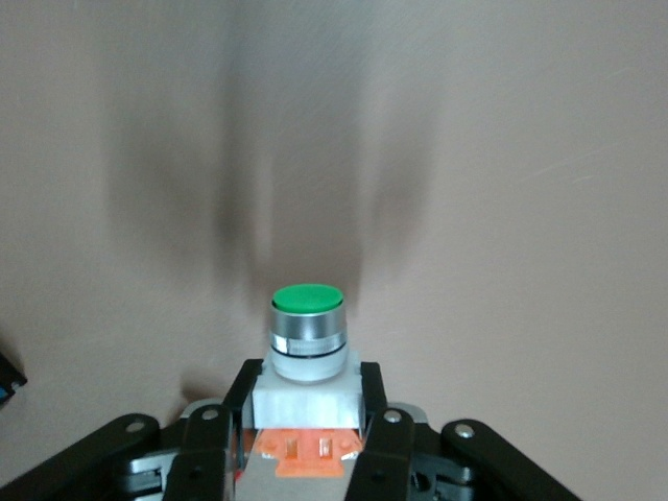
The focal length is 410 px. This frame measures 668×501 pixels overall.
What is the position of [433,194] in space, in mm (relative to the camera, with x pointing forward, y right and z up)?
(183, 44, 27)

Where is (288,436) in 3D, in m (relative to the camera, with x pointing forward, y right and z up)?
(0.132, -0.016, -0.059)

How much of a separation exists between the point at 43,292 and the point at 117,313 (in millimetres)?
33

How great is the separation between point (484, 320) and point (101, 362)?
18.6 centimetres

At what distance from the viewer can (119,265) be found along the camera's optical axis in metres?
0.18

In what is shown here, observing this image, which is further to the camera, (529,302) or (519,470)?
(529,302)

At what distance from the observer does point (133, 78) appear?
16.1 cm

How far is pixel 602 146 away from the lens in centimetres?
18.4

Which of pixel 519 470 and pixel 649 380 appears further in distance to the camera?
pixel 649 380

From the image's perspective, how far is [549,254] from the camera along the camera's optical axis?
0.639 ft

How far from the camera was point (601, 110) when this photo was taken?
0.591 feet

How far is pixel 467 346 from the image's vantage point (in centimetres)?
20.3

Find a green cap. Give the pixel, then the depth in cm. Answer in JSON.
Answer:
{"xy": [308, 300], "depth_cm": 14.3}

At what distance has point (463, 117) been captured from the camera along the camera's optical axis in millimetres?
176

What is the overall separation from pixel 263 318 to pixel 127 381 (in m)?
0.07

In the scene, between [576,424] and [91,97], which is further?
[576,424]

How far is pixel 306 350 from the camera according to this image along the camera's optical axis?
13.4cm

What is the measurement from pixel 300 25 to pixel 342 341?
0.13 meters
